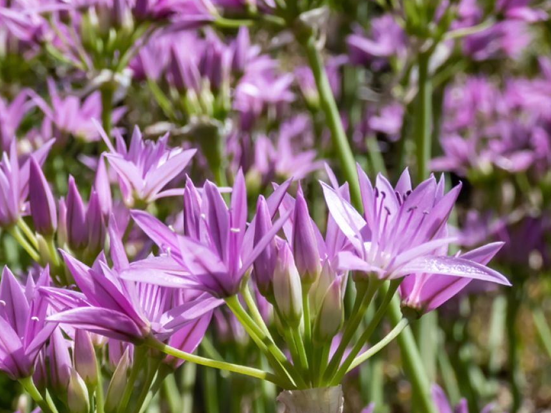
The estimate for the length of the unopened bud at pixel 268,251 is 0.7 inches.
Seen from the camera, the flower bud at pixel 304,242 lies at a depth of 8.3 inches.
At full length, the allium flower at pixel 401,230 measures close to 1.3 inches.
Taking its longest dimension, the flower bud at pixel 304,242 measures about 0.7 inches.
